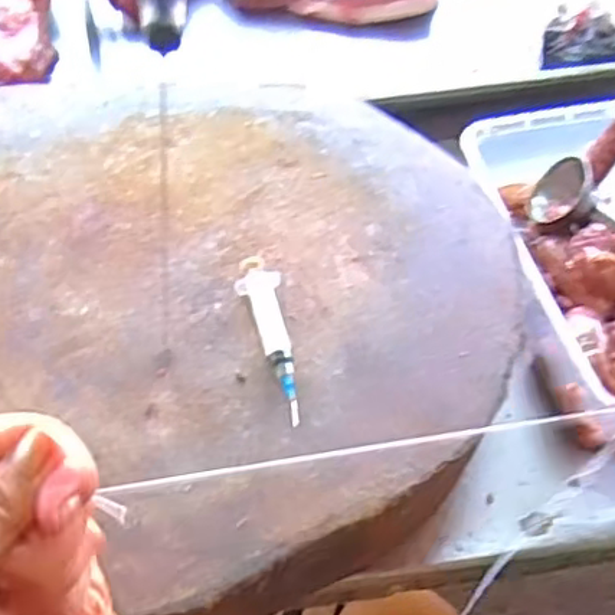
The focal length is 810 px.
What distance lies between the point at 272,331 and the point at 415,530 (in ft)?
0.510

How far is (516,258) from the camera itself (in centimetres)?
53.4

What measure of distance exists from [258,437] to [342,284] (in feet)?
0.394

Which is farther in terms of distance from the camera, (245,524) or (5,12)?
(5,12)

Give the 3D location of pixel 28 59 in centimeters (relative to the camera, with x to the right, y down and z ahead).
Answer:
(-24.1, -21.3, 69.2)

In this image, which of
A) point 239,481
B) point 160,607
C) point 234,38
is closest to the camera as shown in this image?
point 160,607

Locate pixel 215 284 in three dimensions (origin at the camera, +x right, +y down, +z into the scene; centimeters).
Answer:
(-5.6, -1.4, 48.3)

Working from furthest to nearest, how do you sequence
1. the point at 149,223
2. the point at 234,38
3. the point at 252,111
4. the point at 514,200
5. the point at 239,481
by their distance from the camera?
the point at 234,38 → the point at 514,200 → the point at 252,111 → the point at 149,223 → the point at 239,481

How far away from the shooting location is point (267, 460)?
1.349 ft

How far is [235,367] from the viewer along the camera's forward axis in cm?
44.6

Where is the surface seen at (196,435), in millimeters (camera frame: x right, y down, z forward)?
(-58, 67, 418)

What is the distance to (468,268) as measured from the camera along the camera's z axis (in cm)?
51.3

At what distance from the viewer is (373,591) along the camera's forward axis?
0.492 m

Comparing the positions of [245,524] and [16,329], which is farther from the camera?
[16,329]

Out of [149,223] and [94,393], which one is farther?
[149,223]

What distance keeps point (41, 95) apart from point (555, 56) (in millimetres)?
446

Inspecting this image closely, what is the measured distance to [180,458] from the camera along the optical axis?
16.08 inches

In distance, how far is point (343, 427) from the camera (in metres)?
0.426

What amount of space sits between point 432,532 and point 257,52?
0.500m

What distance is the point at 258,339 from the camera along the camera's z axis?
1.499 feet

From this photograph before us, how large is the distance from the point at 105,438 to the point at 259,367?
0.091 metres

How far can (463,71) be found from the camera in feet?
2.450
